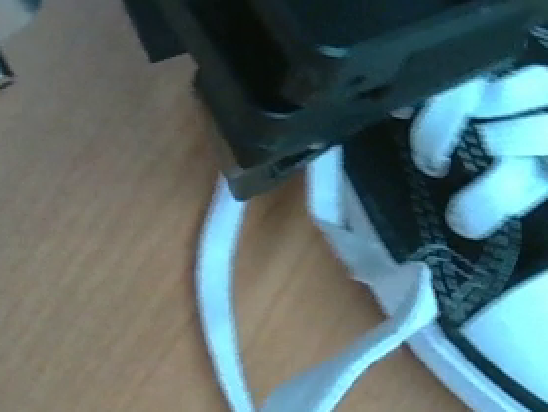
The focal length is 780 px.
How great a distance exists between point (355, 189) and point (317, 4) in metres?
0.097

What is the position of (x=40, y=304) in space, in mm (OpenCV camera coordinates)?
(-70, 29, 227)

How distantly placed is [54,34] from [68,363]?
0.104 m

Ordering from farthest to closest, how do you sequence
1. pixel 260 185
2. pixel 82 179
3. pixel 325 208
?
pixel 82 179
pixel 325 208
pixel 260 185

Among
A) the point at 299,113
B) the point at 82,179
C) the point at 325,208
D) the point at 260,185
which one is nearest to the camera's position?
the point at 299,113

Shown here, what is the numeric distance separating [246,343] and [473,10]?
0.129 meters

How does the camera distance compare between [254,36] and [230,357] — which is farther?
[230,357]

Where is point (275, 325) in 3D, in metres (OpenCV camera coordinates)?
(0.000, 0.035, 0.225)

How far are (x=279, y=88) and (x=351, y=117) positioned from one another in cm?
1.7

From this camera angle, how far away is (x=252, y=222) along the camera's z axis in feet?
0.765

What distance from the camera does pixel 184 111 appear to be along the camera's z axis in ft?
0.796

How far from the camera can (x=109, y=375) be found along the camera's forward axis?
0.727ft

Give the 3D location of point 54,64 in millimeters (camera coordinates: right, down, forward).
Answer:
(-69, -44, 247)

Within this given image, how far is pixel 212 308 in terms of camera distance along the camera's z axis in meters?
0.225

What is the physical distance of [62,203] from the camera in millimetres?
235

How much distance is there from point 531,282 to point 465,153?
0.034 m

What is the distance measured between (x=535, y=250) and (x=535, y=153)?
23mm

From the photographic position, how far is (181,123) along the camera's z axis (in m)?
0.242

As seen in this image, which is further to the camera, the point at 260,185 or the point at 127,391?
the point at 127,391

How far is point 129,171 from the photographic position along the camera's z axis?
0.238 m

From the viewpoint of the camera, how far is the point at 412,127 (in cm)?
19.5

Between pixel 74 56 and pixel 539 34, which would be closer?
pixel 539 34

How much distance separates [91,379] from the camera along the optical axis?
221mm
